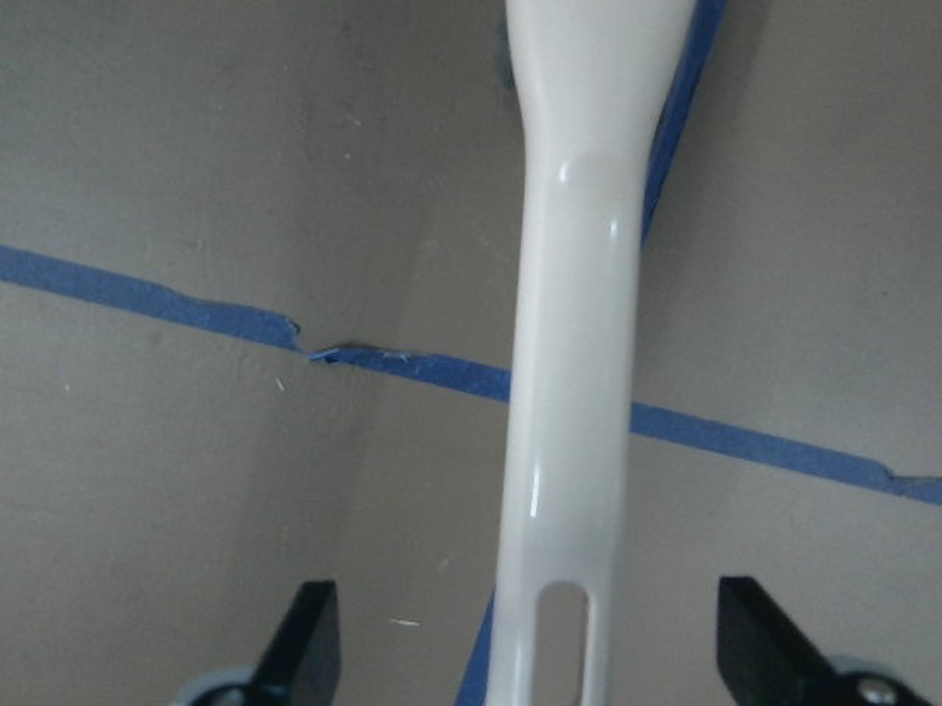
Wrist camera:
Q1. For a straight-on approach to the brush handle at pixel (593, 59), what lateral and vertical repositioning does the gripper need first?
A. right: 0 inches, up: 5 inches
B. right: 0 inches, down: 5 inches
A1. A.

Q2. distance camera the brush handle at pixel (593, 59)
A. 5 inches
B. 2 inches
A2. A.

